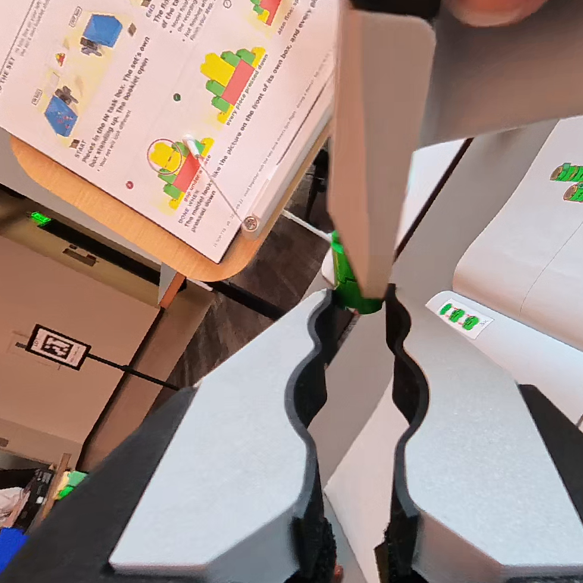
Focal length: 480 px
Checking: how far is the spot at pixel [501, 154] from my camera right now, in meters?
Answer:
0.399
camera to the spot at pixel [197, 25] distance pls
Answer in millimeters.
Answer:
441
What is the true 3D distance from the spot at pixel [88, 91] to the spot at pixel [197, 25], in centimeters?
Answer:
10.8
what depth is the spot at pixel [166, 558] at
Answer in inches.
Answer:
2.6
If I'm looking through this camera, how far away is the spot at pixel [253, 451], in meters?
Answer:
0.081
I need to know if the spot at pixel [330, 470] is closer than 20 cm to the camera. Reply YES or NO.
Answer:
NO
